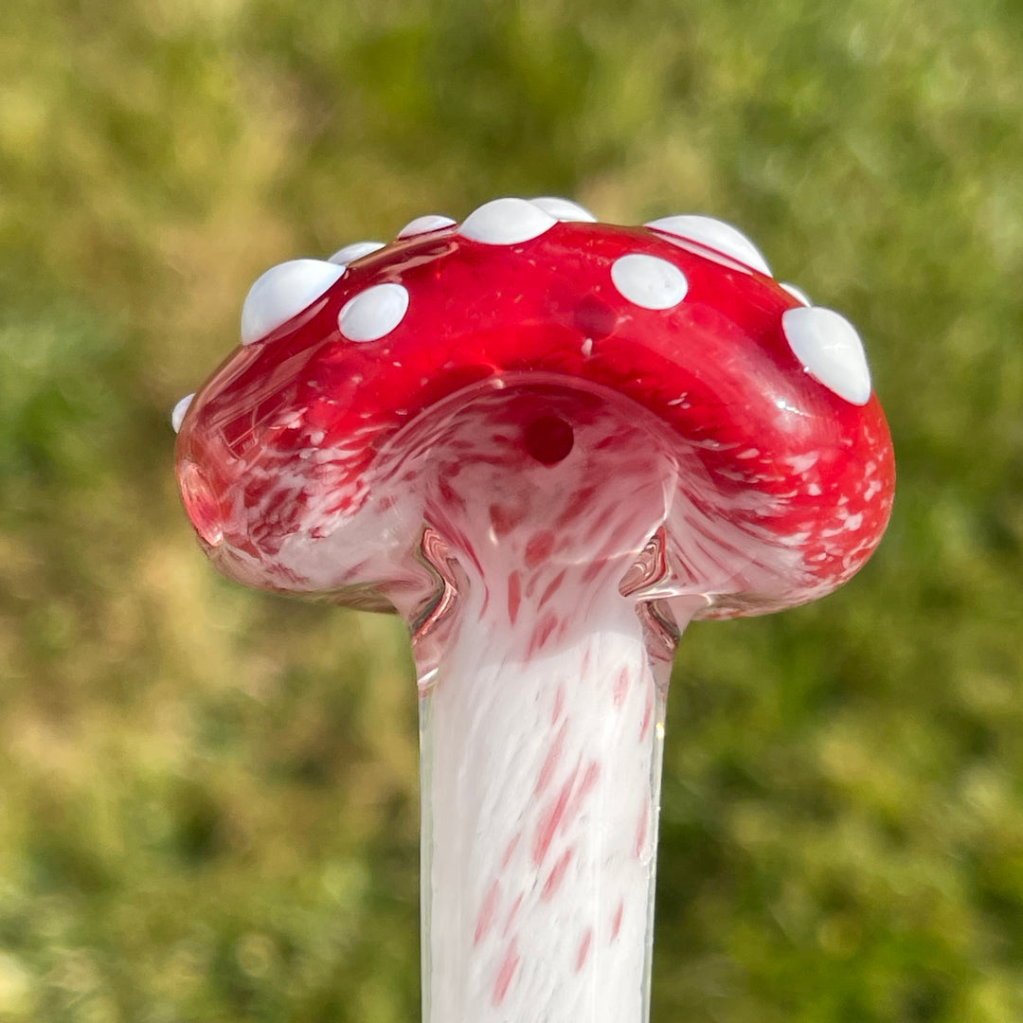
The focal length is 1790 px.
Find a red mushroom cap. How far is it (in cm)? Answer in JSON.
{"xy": [524, 332], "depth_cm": 9.2}
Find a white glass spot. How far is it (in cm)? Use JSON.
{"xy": [714, 238], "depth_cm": 10.0}
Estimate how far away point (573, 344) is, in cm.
9.2
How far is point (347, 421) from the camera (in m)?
0.094
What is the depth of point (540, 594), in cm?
10.4
